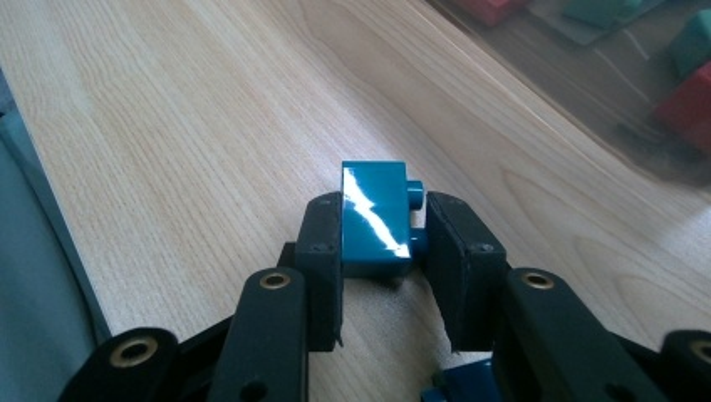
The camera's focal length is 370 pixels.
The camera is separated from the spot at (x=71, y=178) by one hundred twenty-six millimetres.
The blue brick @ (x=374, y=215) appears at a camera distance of eighty-nine millimetres.
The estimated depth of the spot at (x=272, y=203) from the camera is one hundred twenty-one millimetres.
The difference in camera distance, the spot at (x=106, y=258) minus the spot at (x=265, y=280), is forty-four millimetres.
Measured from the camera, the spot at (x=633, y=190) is one hundred twenty-two millimetres away.
